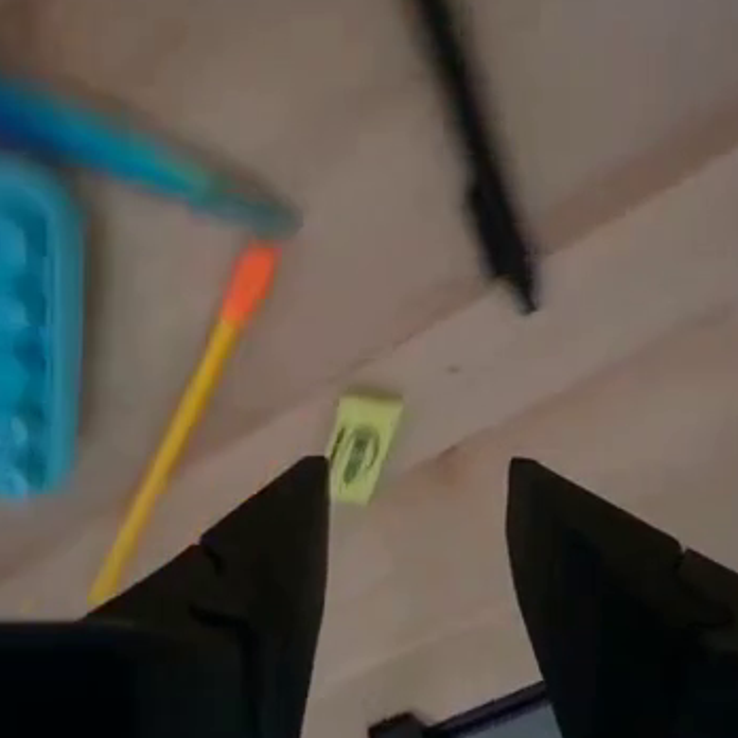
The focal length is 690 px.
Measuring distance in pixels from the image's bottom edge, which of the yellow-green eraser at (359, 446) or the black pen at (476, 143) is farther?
The black pen

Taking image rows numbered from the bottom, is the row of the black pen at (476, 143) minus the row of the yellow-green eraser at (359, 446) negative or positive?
Positive

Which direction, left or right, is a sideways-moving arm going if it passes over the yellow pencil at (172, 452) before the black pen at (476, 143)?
Right

